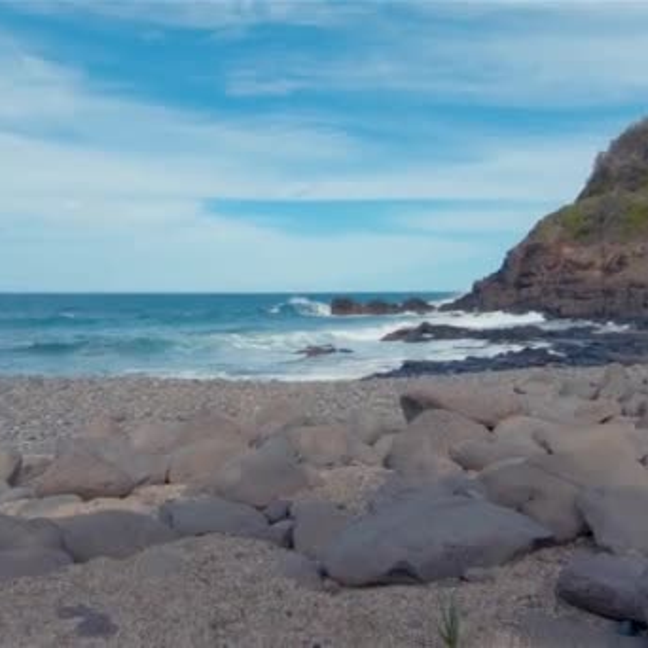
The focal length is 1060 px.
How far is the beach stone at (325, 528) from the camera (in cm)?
455.9
